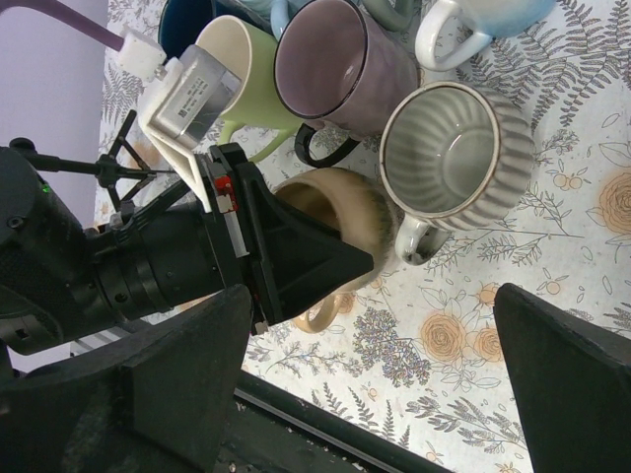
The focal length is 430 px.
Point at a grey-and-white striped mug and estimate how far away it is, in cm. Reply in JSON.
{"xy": [455, 148], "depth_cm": 34.1}
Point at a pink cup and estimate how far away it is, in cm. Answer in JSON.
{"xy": [345, 69], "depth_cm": 39.3}
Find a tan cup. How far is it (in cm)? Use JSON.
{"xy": [331, 192], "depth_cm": 30.0}
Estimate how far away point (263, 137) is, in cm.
46.5
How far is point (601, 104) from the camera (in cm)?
28.8
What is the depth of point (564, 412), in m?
0.095
